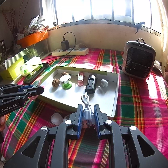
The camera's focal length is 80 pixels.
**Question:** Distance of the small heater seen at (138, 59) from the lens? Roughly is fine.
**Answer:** 0.21 metres

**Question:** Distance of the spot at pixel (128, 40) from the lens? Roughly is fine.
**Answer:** 0.42 metres

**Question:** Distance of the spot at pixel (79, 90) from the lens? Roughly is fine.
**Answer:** 0.24 metres

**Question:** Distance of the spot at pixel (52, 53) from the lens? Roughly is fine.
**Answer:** 0.52 metres

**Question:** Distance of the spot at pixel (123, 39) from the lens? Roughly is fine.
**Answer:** 0.43 metres

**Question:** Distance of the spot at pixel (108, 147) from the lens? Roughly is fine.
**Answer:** 0.11 metres

